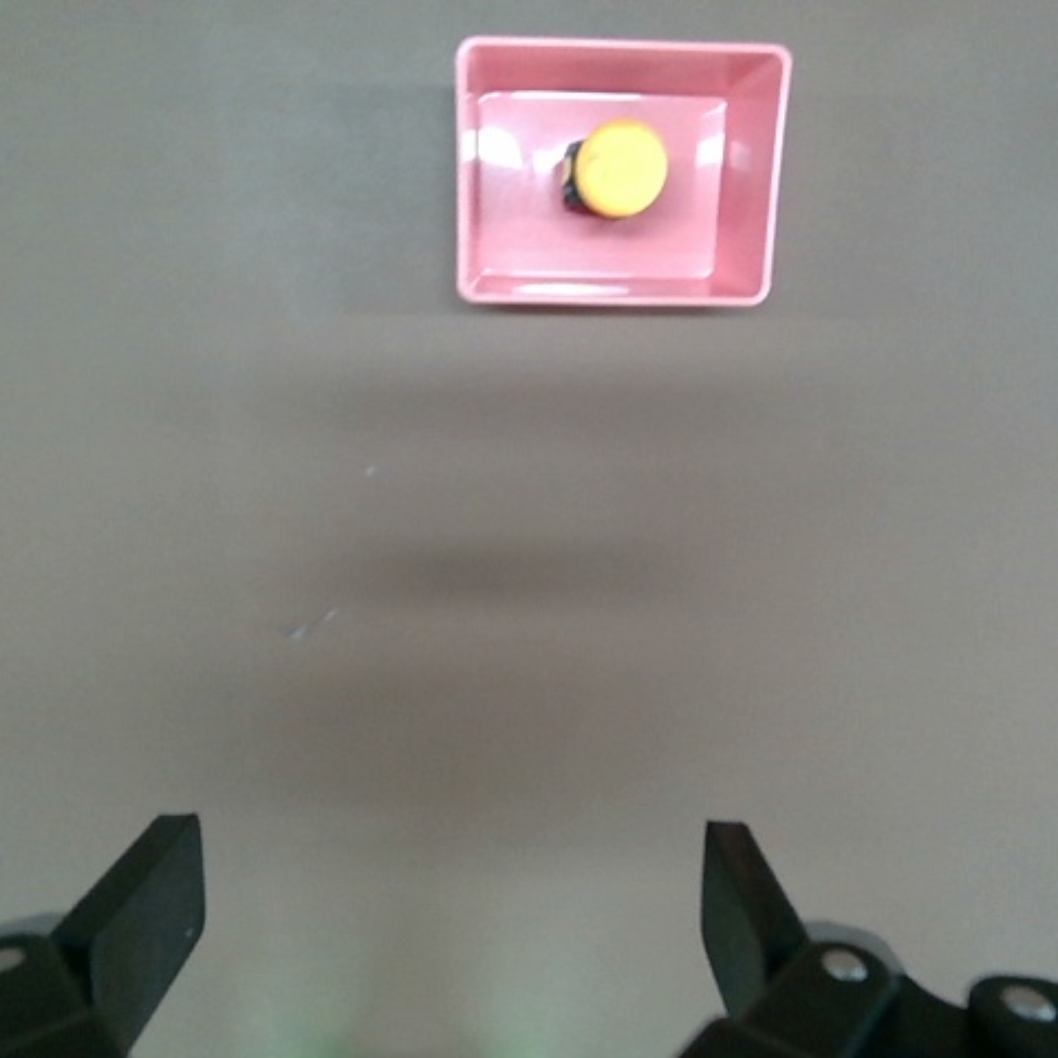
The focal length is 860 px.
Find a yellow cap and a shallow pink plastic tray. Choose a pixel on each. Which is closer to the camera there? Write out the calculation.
Yellow cap: at (622, 164), depth ≈ 36.6 cm
Shallow pink plastic tray: at (534, 93), depth ≈ 42.4 cm
Compare the depths: 36.6 < 42.4
Closer: yellow cap
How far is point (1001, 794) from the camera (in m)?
0.574
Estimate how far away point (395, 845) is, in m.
0.562
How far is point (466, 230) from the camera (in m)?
0.387
